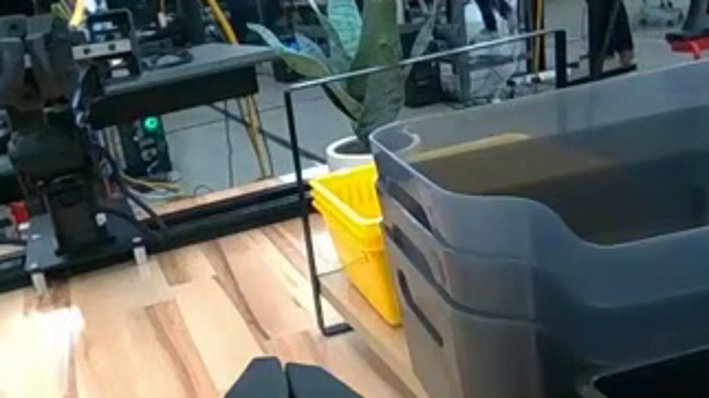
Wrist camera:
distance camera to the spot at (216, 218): 77.4 centimetres.
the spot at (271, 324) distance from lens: 55.1 centimetres.
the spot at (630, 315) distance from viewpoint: 26.3 centimetres.
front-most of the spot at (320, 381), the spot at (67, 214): The spot at (320, 381).
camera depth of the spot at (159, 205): 83.9 centimetres.
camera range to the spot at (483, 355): 27.7 centimetres.
